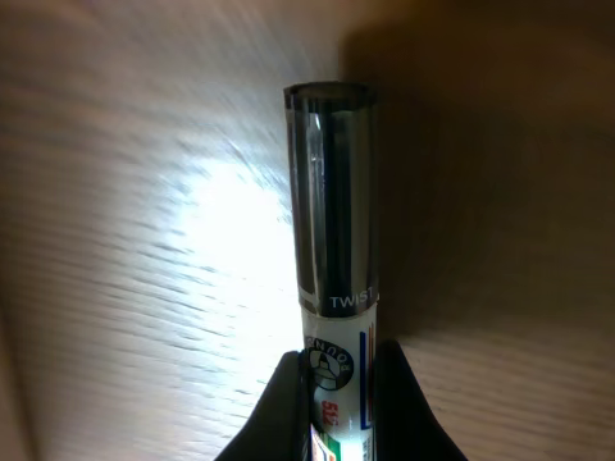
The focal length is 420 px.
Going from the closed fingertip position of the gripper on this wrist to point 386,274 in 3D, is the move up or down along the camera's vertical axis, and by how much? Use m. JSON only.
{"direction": "up", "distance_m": 0.024}

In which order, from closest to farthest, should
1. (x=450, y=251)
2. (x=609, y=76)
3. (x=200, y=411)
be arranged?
(x=609, y=76) < (x=450, y=251) < (x=200, y=411)

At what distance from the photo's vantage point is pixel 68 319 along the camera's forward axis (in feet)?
0.398

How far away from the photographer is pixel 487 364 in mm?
104

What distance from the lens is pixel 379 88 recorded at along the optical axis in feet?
0.263

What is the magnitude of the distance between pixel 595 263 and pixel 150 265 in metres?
0.106

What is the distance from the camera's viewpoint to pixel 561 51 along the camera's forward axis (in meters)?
0.072

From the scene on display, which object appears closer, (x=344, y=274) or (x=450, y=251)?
(x=344, y=274)

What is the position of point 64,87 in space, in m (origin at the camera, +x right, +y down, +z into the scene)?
(-0.052, -0.031, 0.092)

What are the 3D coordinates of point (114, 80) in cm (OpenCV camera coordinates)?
(-4.0, -3.1, 8.9)

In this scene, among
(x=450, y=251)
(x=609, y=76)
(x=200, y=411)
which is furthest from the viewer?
(x=200, y=411)

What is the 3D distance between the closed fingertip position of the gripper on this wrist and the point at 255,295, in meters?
0.029

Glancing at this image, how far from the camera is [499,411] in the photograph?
11.0 centimetres

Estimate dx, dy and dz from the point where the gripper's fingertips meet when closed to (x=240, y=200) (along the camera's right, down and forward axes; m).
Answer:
(-0.021, -0.041, 0.001)

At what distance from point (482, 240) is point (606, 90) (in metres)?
0.037

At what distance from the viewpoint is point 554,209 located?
0.275 ft

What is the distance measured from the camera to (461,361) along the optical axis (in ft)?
0.344

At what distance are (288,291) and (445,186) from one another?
4.6 centimetres

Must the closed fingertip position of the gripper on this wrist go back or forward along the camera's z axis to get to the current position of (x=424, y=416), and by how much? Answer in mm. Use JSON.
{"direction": "back", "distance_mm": 34}

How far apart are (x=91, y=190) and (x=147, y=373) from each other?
2.26 inches

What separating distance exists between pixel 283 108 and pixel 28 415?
137 millimetres

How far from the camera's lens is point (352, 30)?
0.251 feet

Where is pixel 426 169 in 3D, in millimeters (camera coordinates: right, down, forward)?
(25, -13, 85)

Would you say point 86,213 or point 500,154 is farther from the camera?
point 86,213

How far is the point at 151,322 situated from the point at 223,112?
6.3cm

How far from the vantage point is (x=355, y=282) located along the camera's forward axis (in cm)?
7.3

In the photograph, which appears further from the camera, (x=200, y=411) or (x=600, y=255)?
(x=200, y=411)
